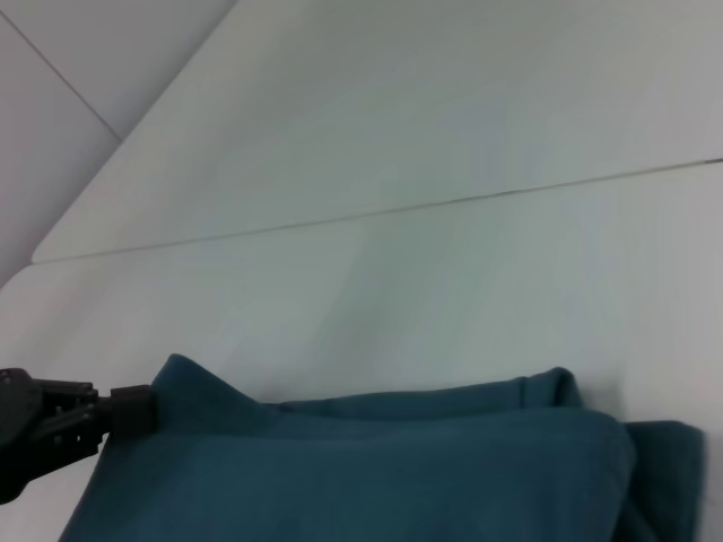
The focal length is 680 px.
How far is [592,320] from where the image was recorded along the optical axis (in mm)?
296

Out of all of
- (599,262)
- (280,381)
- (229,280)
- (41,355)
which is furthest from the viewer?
(41,355)

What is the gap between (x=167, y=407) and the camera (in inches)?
12.48

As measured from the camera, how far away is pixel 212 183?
0.626 m

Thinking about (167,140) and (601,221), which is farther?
(167,140)

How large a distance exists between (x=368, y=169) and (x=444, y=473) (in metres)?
0.293

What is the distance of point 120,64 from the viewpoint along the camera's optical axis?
894 millimetres

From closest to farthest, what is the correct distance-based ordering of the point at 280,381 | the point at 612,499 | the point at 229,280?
the point at 612,499 < the point at 280,381 < the point at 229,280

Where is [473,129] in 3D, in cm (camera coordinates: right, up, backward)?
(7.0, 9.5, -45.1)

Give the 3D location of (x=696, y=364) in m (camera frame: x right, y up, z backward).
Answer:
(0.122, -0.034, -0.257)

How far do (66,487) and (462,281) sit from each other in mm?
272

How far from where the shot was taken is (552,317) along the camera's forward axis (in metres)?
0.308

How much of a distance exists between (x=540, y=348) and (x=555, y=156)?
0.134 meters

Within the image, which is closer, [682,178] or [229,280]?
[682,178]

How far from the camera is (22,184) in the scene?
0.801m

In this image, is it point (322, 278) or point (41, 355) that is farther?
point (41, 355)

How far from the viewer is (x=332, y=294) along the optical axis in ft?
1.344

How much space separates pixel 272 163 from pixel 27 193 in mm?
384

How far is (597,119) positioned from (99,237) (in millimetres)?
495

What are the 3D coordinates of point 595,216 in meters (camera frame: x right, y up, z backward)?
(0.112, 0.028, -0.338)

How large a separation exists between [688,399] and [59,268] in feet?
2.006

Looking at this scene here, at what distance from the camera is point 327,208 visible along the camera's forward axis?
48.4 centimetres

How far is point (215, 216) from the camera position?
0.575m
